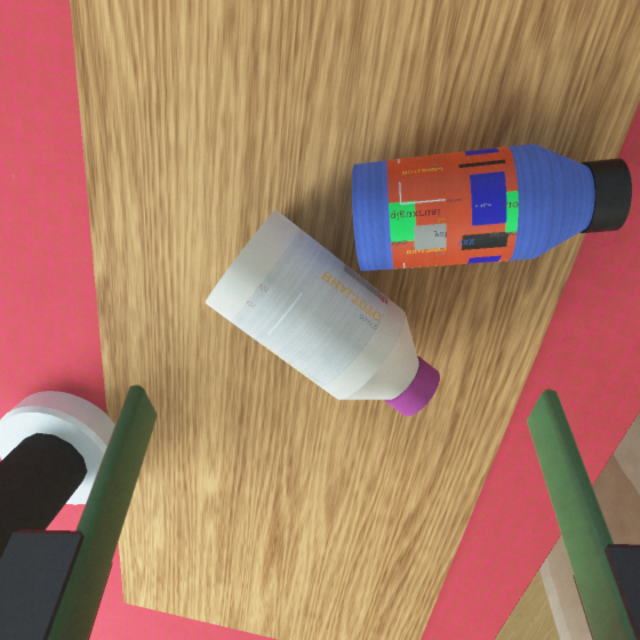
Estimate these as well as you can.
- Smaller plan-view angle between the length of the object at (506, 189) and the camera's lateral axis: 7°
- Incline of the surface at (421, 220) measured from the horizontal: 7°
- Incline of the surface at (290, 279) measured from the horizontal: 36°
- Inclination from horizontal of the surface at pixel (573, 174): 53°
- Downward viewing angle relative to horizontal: 63°
